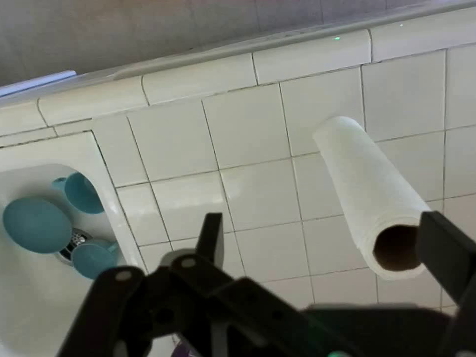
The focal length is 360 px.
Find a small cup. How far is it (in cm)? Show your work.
Pixel: (75, 185)
Opposite edges: (64, 177), (100, 212)
Size in the image = √((100 - 64)² + (212 - 177)²) = 50 px
Actual size ≈ 9.6 cm
Depth = focal length × actual size / size in the image = 360 × 9.6 / 50 = 69.1 cm
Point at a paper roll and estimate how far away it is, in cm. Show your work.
Pixel: (383, 205)
Opposite edges: (342, 209), (408, 183)
Size in the image = √((408 - 342)² + (209 - 183)²) = 71 px
Actual size ≈ 6.1 cm
Depth = focal length × actual size / size in the image = 360 × 6.1 / 71 = 30.9 cm
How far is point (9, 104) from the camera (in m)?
0.54
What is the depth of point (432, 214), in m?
0.15
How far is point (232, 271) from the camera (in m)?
0.63
